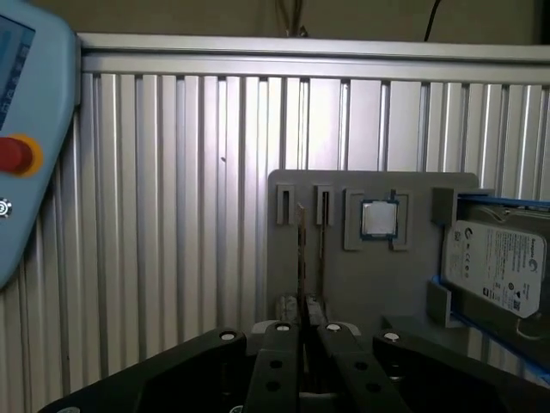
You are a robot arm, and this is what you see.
<question>Looking at this photo, what's the depth of the tabletop near (x=172, y=215)?
A. 22.5 cm B. 49.6 cm C. 33.4 cm D. 15.2 cm</question>
<answer>C. 33.4 cm</answer>
<question>How far is the spot at pixel (x=428, y=49) away from the fixture near (x=412, y=284)?
A. 77.0 cm B. 141.7 cm C. 41.9 cm D. 22.8 cm</question>
<answer>D. 22.8 cm</answer>
<question>distance camera the fixture near (x=412, y=284)
A. 22.7 cm B. 33.5 cm C. 15.4 cm</question>
<answer>B. 33.5 cm</answer>
<question>Would you say the spot at pixel (x=76, y=362) or the spot at pixel (x=449, y=188) is farther from the camera?
A. the spot at pixel (x=76, y=362) B. the spot at pixel (x=449, y=188)</question>
<answer>A. the spot at pixel (x=76, y=362)</answer>
<question>What's the distance from my viewpoint to the spot at pixel (x=372, y=44)?
A. 74.6 cm B. 113.8 cm C. 32.0 cm D. 48.9 cm</question>
<answer>C. 32.0 cm</answer>
<question>Distance of the spot at pixel (x=345, y=114) from the lens?
A. 32.9 cm B. 16.1 cm C. 7.9 cm D. 3.9 cm</question>
<answer>A. 32.9 cm</answer>
<question>In this picture, how far from the camera is the spot at pixel (x=115, y=326)?
A. 18.8 cm B. 34.3 cm</question>
<answer>B. 34.3 cm</answer>
<question>Between the spot at pixel (x=345, y=114) and the tabletop near (x=172, y=215), how far is it?
A. 19.5 cm B. 12.8 cm</question>
<answer>A. 19.5 cm</answer>
